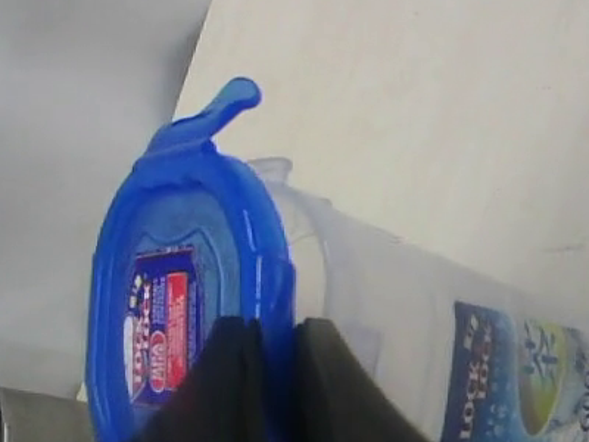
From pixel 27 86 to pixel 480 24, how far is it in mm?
298

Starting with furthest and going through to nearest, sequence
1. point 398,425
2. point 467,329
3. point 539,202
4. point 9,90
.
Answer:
point 9,90 > point 539,202 > point 467,329 > point 398,425

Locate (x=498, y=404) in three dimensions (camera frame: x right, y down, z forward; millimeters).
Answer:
(56, 50, 201)

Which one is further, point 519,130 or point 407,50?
point 407,50

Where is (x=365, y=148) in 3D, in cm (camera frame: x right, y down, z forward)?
(3.9, -4.0, 39.3)

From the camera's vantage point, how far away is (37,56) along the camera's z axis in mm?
483

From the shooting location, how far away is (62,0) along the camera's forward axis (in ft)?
1.594

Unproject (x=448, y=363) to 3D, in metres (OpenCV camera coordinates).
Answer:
(0.039, 0.036, 0.183)

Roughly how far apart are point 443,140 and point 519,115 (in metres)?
0.040

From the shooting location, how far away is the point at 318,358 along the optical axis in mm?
102

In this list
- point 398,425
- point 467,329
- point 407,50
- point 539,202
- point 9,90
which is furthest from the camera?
point 9,90

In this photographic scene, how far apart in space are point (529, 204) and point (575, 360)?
0.096 meters

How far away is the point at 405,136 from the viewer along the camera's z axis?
0.373 meters

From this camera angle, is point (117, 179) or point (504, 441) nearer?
point (504, 441)

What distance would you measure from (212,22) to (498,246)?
318mm

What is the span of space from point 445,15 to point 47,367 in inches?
14.44

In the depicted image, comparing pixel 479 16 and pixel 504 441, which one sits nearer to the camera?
pixel 504 441

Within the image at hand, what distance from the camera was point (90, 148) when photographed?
517 millimetres

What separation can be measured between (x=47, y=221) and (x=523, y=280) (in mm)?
337

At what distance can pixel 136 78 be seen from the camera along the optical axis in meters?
0.529

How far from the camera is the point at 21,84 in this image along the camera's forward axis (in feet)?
1.572

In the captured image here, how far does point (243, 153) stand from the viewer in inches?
18.89

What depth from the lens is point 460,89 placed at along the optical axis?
0.353 m
